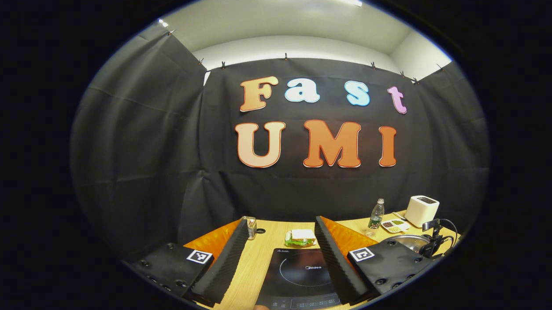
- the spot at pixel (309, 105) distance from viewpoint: 83cm
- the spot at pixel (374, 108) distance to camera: 73cm
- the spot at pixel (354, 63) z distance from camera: 78cm
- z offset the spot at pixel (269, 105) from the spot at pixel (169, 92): 32cm
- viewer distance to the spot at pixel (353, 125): 75cm
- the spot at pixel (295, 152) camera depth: 83cm
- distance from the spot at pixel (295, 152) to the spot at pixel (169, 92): 86cm
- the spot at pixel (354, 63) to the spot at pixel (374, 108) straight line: 51cm
